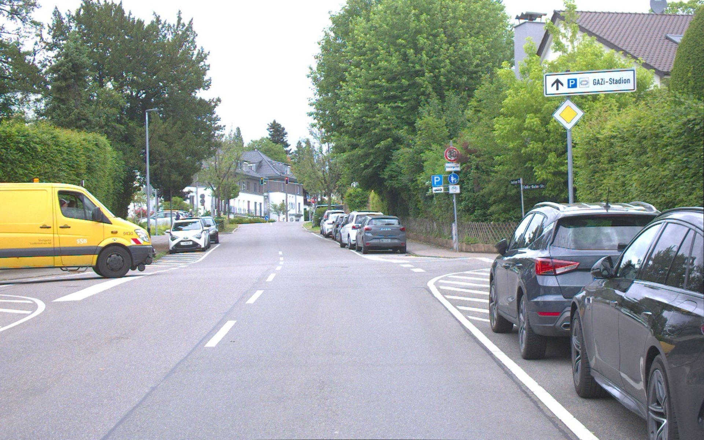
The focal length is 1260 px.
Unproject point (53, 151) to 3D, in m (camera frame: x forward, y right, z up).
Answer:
(42.79, -10.09, 2.15)

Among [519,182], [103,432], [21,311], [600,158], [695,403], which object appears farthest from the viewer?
[519,182]

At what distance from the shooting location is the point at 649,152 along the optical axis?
21.1 m

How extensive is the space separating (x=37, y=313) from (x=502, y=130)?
30.2 meters

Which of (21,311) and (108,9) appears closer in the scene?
(21,311)

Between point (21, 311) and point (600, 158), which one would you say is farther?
point (600, 158)

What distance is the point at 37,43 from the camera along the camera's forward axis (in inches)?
2482

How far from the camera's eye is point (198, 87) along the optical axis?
6199 centimetres

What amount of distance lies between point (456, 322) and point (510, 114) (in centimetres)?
3238

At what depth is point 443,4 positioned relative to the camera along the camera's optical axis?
209ft

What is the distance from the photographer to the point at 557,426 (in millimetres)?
8943

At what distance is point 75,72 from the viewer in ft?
181

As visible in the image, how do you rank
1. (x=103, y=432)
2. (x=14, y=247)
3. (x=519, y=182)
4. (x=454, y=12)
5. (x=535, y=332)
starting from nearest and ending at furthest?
(x=103, y=432) < (x=535, y=332) < (x=14, y=247) < (x=519, y=182) < (x=454, y=12)

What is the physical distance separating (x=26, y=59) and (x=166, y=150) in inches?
369

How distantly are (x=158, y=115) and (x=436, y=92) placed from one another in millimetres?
19721

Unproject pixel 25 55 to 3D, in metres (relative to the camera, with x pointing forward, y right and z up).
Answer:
(62.24, -16.04, 7.86)

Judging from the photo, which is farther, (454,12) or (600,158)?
(454,12)

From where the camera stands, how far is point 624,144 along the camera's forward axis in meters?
23.2

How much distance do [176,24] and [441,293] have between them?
45853 millimetres

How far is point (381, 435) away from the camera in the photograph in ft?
27.8

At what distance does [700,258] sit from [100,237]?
2390 centimetres

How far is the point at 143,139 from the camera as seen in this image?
200 feet

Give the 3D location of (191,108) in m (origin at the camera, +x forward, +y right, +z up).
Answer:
(60.90, -7.65, 5.16)
